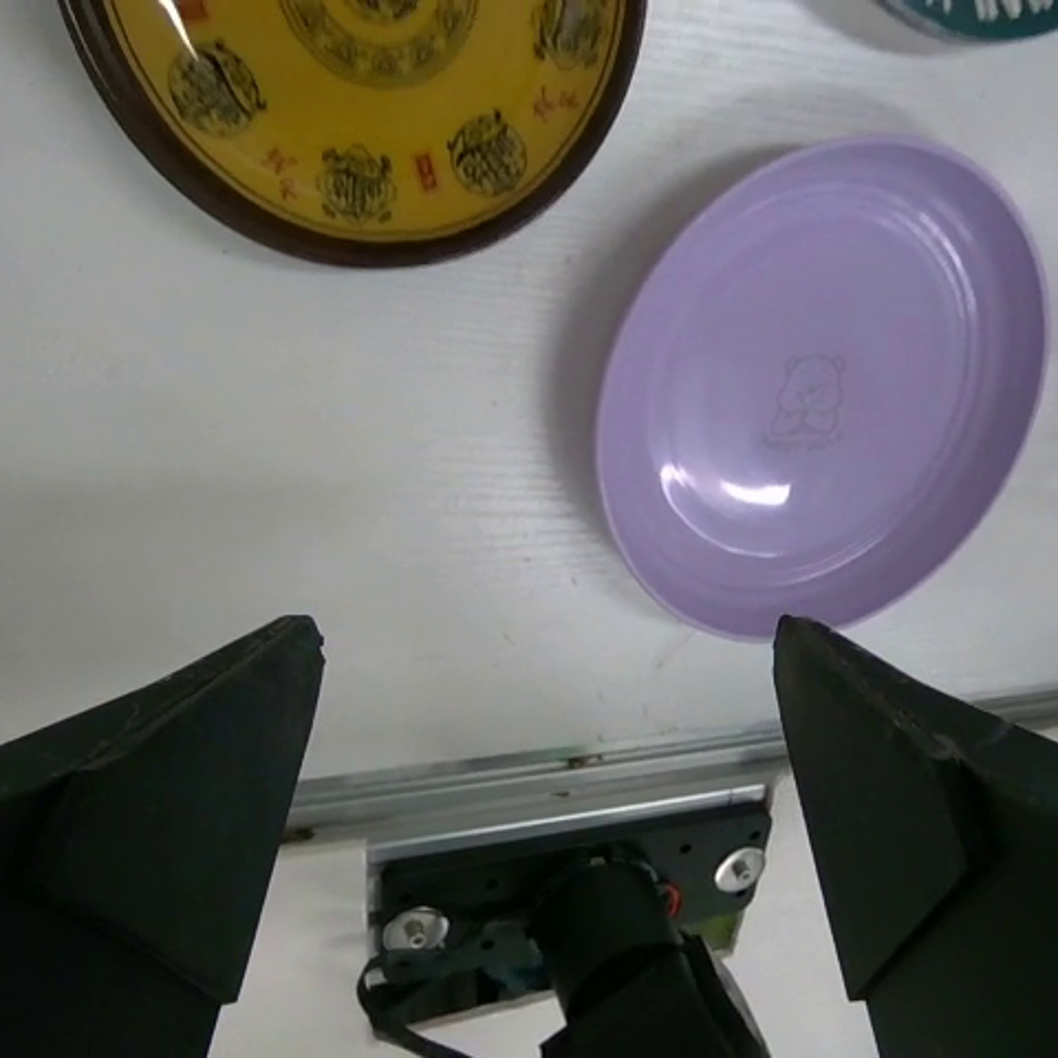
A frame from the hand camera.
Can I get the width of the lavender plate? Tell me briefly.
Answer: 19.3 centimeters wide.
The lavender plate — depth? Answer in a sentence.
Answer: The camera is 34.5 centimeters from the lavender plate.
